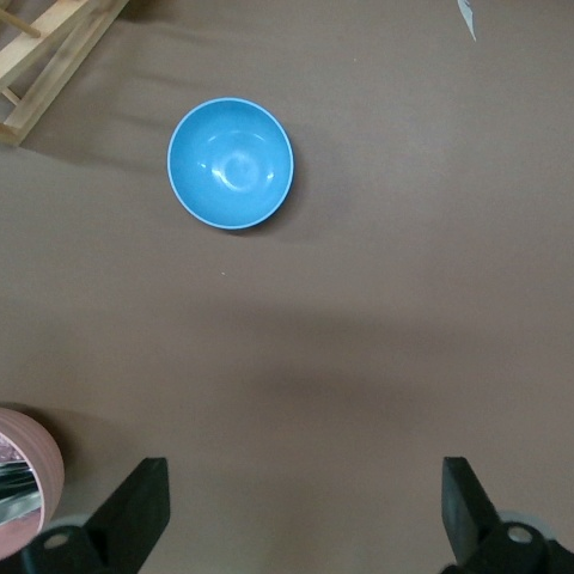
**Question:** How far off are the gripper fingertips from the blue bowl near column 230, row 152?
Options: 434 millimetres | 196 millimetres | 292 millimetres | 132 millimetres
**Answer:** 434 millimetres

